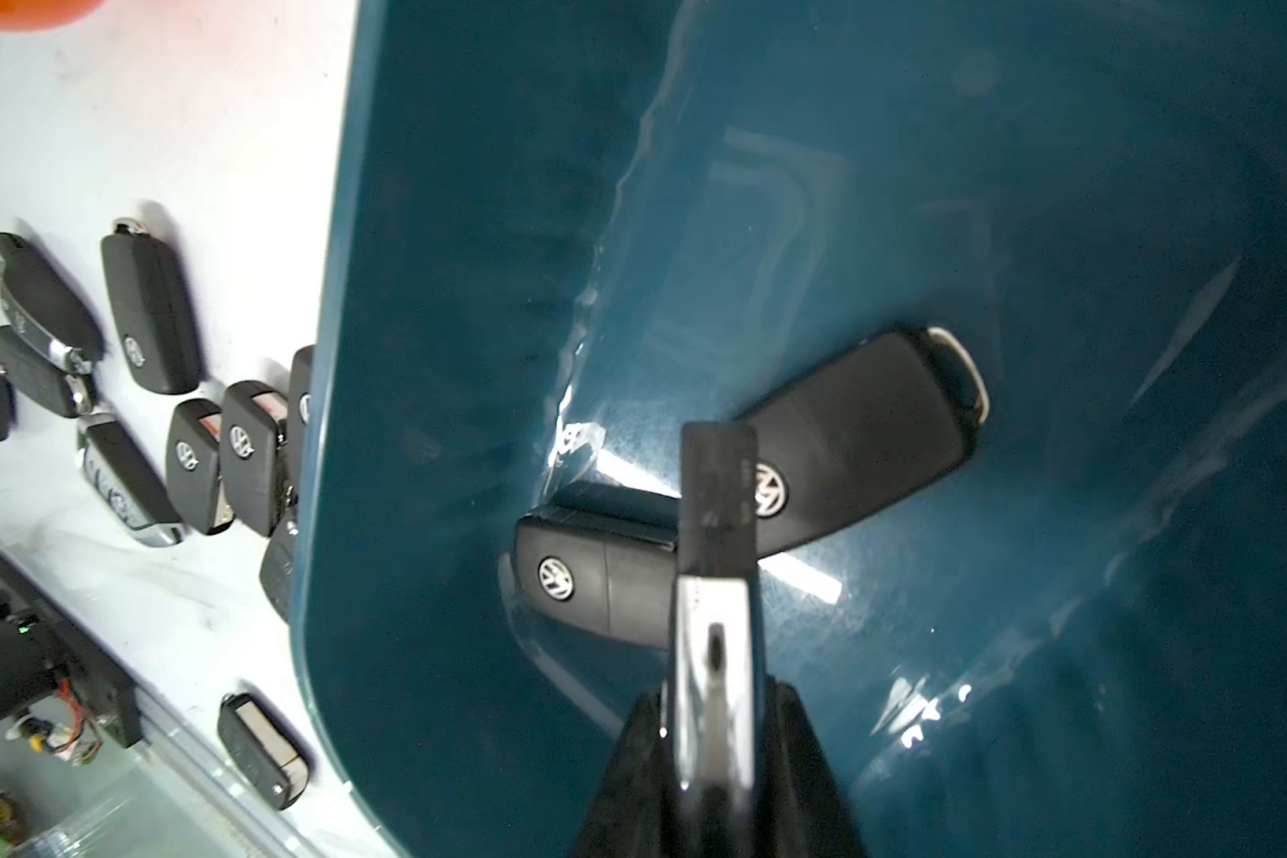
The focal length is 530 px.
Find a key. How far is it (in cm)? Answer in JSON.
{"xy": [116, 469], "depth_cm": 28.0}
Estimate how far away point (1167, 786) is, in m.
0.092
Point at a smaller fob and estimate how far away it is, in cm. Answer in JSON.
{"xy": [142, 269], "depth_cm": 21.9}
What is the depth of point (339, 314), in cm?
9.6
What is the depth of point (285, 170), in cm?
18.8
